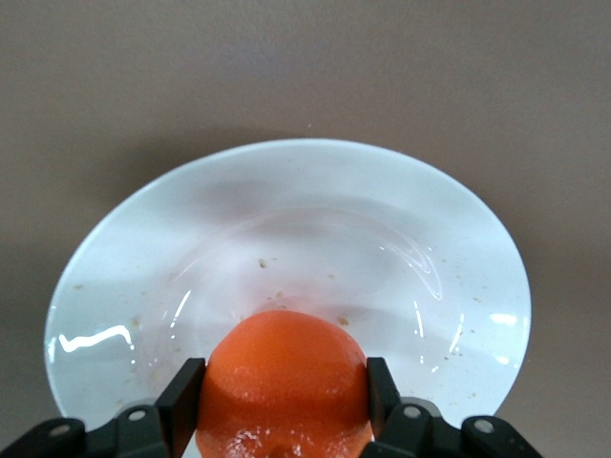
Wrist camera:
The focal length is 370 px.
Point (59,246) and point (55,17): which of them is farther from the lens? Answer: point (59,246)
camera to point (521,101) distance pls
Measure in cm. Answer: That's 17 cm.
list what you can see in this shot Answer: A round orange fruit, a shiny white plate with some crumbs on it, black gripper fingers and a plain brownish-grey surface.
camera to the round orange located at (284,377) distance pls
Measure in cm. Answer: The camera is 14 cm from the round orange located at (284,377).
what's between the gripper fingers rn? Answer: a round orange fruit
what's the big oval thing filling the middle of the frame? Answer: a glossy white plate
